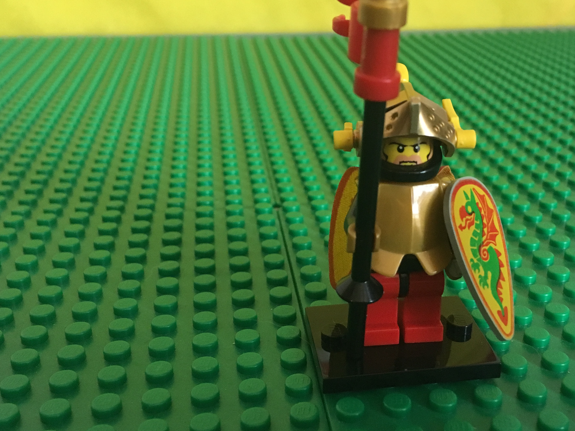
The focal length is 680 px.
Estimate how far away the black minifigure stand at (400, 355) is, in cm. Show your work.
Edges: (316, 350), (483, 335)
Real size ≈ 3.2 cm
Size in the image = √((483 - 316)² + (350 - 335)²) = 168 px
Distance = focal length · real size / size in the image = 680 · 3.2 / 168 = 13.0 cm
